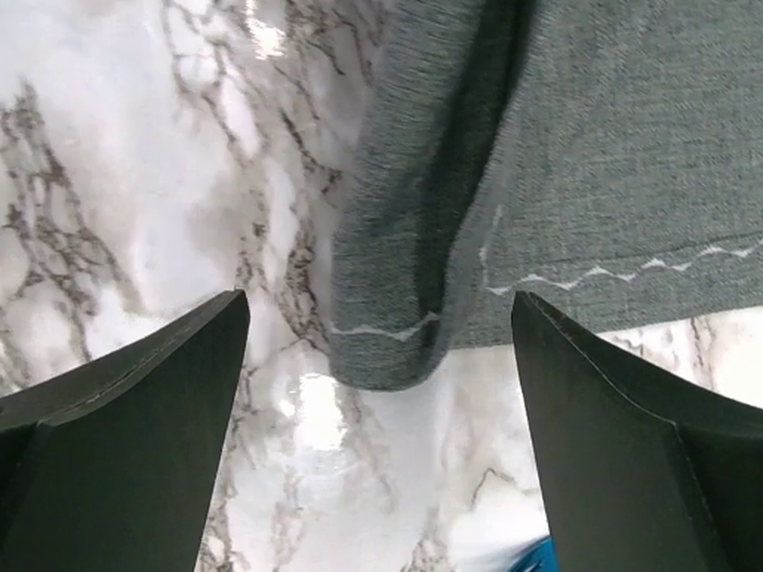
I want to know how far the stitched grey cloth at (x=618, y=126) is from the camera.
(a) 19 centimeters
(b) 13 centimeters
a
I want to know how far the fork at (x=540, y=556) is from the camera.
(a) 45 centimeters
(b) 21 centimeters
b
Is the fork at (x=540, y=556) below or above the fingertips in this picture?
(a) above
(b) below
b
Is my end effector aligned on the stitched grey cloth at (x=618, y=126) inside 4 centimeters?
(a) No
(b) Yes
a
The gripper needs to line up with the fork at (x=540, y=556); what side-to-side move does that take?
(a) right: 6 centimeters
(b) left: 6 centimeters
a
